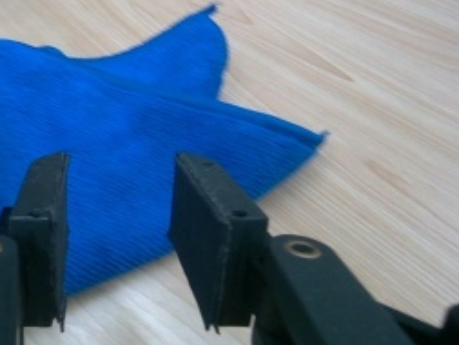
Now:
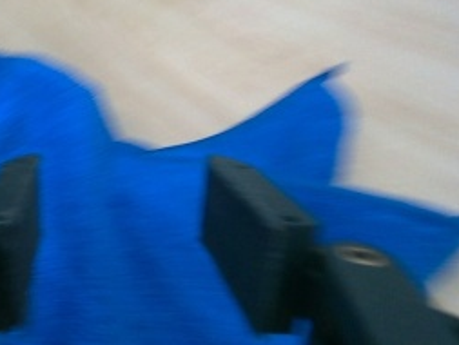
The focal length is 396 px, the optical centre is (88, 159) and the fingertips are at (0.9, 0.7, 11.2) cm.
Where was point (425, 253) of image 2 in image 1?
[289, 160]
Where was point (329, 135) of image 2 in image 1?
[211, 55]
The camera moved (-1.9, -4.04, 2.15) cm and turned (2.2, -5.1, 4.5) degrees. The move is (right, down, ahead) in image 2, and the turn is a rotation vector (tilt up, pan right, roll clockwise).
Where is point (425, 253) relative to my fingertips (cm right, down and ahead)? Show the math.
In image 1: (289, 160)
Lens distortion: small
With the camera's turn undone = (289, 160) rotated by (-2.2, 5.1, -4.5) degrees = (336, 158)
Disparity in y = 158 - 253 = -95 px
Pixels from centre = 158 - 159 = -1 px
Depth = (focal length * move down - pixels from centre * move ahead) / disparity = (396 * (-4.04) - (-1) * 2.15) / (-95) = (-1599.84 - (-2.15)) / (-95) = -1597.69 / (-95) = 16.8 cm
Right of the camera ~ 14.5 cm
Down from the camera ~ 4.0 cm
From the fingertips = (right, down, depth) - fingertips = (14.5, 4.0, 16.8) - (0.9, 0.7, 11.2) = (13.6, 3.3, 5.6) cm
Between the fingers? no
